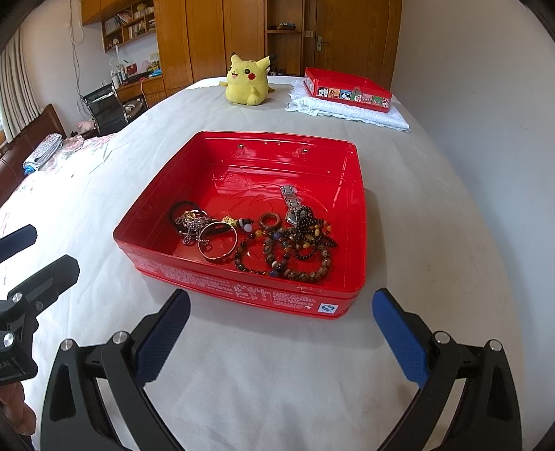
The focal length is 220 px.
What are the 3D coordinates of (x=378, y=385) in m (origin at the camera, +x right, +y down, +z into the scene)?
(0.092, 0.146, 0.149)

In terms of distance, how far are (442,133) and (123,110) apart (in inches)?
107.51

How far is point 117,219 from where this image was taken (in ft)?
0.937

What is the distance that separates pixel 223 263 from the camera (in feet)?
0.791

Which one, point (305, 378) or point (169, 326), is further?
point (305, 378)

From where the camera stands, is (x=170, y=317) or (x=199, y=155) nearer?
(x=170, y=317)

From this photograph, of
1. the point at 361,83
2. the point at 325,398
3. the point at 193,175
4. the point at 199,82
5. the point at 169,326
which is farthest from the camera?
the point at 199,82

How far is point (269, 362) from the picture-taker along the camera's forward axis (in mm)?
171

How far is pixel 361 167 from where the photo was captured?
366 mm

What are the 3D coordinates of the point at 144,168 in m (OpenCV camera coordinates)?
(-0.264, -0.115, 0.374)

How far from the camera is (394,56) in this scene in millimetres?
1682

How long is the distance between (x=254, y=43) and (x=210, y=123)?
1639 mm

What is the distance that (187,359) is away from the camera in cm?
16.9

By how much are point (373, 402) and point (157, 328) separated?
0.623 feet

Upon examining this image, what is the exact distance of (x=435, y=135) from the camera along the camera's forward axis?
3.849 feet

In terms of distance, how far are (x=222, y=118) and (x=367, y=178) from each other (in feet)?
1.285

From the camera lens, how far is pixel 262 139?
317 millimetres

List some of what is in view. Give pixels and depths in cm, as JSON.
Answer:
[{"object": "jewelry", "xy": [266, 239], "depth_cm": 25.2}]
